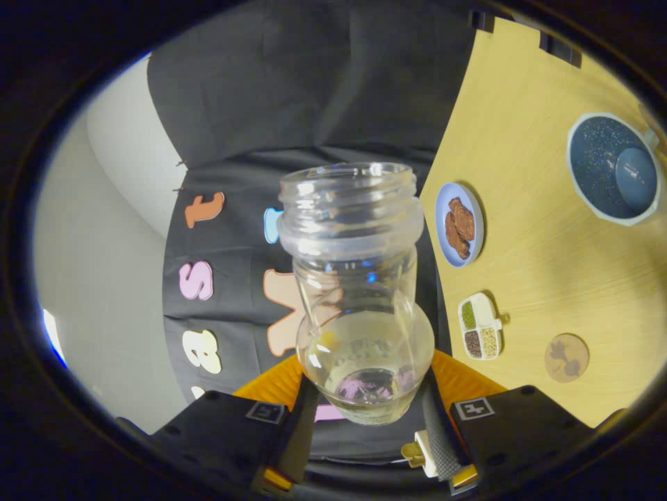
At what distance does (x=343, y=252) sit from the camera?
0.068m

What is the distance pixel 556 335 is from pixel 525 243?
15.8 centimetres

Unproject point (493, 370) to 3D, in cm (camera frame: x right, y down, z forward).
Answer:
(29.3, 26.5, 29.4)

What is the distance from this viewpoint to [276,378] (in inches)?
3.90

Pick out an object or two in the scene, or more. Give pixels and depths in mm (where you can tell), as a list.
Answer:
- dark speckled cup (613, 168)
- round brown coaster (566, 357)
- wooden table (568, 264): 153 mm
- pale wall (110, 278)
- blue plate (458, 224): 423 mm
- small white divided dish (480, 325): 344 mm

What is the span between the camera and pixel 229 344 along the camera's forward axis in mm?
795

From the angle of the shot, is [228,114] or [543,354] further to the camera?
[228,114]

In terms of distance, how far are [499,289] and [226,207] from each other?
114.2 centimetres

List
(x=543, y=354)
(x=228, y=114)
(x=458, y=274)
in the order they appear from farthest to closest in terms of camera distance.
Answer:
1. (x=228, y=114)
2. (x=458, y=274)
3. (x=543, y=354)

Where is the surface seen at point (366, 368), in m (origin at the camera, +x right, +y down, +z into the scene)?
(0.012, 0.058, 0.086)

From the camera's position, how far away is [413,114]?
71.0 cm

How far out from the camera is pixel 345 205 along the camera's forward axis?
0.210ft

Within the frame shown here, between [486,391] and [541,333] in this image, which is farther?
[541,333]

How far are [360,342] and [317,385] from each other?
0.130 ft

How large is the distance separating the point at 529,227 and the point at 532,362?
233mm

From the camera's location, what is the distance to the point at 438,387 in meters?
0.081

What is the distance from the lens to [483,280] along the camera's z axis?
357 millimetres

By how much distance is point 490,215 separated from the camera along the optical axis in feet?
1.062
